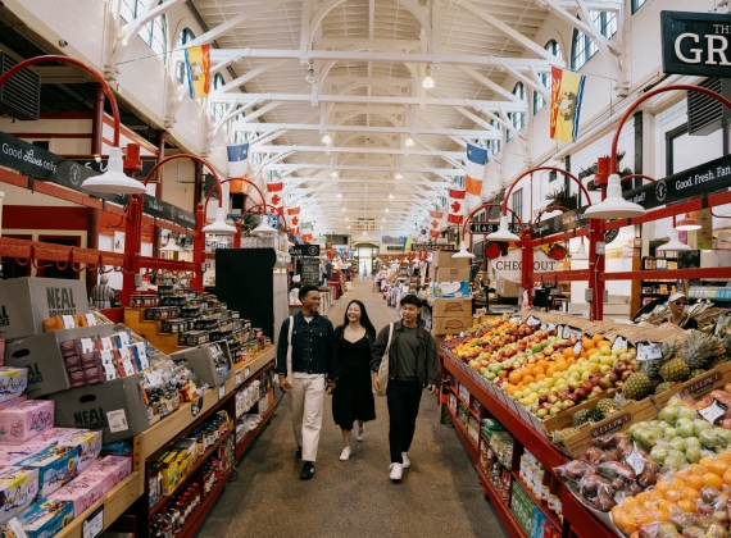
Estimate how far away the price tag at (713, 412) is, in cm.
220.3
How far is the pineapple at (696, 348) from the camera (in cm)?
265.6
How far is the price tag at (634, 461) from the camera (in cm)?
205.1
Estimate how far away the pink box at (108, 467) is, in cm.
234.4
